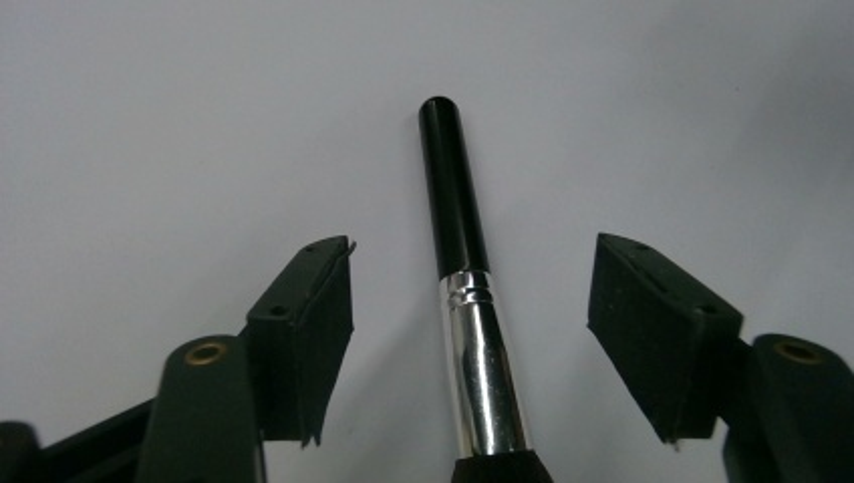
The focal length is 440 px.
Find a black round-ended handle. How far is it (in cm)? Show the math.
Location: (458, 236)
Edge pixels: (430, 189), (470, 182)
Span in pixels = sqrt((470 - 430)**2 + (189 - 182)**2) = 41 px
True span ~ 1.4 cm
Distance = focal length * true span / span in pixels = 440 * 1.4 / 41 = 15.0 cm
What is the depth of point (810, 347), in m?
0.064
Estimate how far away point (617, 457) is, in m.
0.121
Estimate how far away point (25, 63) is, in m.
0.213
